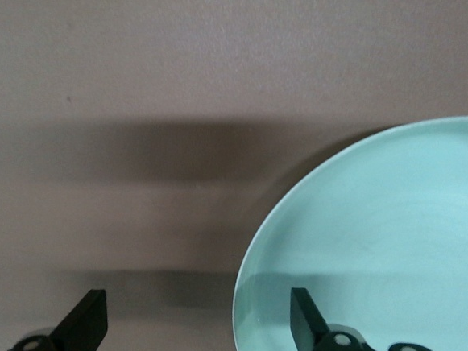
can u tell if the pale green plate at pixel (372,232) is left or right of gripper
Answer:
right
